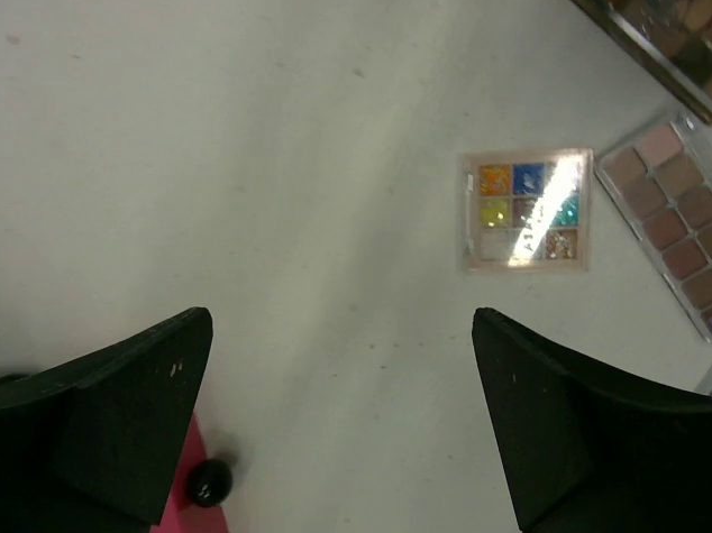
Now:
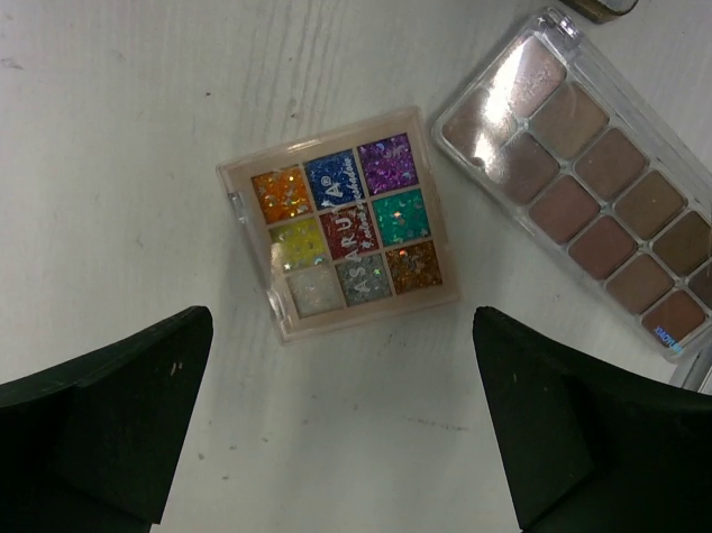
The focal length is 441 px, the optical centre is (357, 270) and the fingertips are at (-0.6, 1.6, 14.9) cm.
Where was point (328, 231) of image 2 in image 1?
[515, 209]
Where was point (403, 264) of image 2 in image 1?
[554, 241]
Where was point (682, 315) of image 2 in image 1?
out of view
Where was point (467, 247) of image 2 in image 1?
[597, 239]
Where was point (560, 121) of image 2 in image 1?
[674, 175]
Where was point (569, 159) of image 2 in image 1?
[674, 199]
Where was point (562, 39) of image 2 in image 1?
[685, 129]
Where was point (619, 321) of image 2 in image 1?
[684, 312]
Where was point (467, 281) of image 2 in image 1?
[592, 261]
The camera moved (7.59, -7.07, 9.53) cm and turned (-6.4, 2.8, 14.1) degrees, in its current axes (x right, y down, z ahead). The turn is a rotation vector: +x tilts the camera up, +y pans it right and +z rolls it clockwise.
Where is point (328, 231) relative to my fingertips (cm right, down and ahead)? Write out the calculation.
In image 1: (515, 209)
Lens distortion: small
With the camera's turn undone = (515, 209) rotated by (6.4, -2.8, -14.1) degrees = (469, 125)
Shift in x = 469 - 328 = 141 px
Pixels from centre = 469 - 357 = 112 px
Depth = (focal length · move right - pixels from centre · move ahead) / shift = (441 · 7.59 - 112 · 9.53) / 141 = (3347.19 - 1067.36) / 141 = 2279.83 / 141 = 16.2 cm
Right of the camera = (x - centre x) · depth / focal length = (328 - 357) · 16.2 / 441 = -1.1 cm
Down from the camera = (y - centre y) · depth / focal length = (231 - 270) · 16.2 / 441 = -1.4 cm
From the fingertips = (right, down, depth) - fingertips = (-1.1, -1.4, 16.2) - (-0.6, 1.6, 14.9) = (-0.5, -3.0, 1.3) cm
Is that point where the fingertips would close? no
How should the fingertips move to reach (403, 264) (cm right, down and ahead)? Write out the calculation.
In image 1: (554, 241)
Lens distortion: small
With the camera's turn undone = (554, 241) rotated by (6.4, -2.8, -14.1) degrees = (513, 148)
Shift in y = 148 - 264 = -116 px
Pixels from centre = 148 - 270 = -122 px
Depth = (focal length · move down - pixels from centre · move ahead) / shift = (441 · (-7.07) - (-122) · 9.53) / (-116) = (-3117.87 - (-1162.66)) / (-116) = -1955.21 / (-116) = 16.9 cm
Right of the camera = (x - centre x) · depth / focal length = (403 - 357) · 16.9 / 441 = 1.8 cm
Down from the camera = (y - centre y) · depth / focal length = (264 - 270) · 16.9 / 441 = -0.2 cm
From the fingertips = (right, down, depth) - fingertips = (1.8, -0.2, 16.9) - (-0.6, 1.6, 14.9) = (2.4, -1.8, 2.0) cm
Is that point where the fingertips would close? no
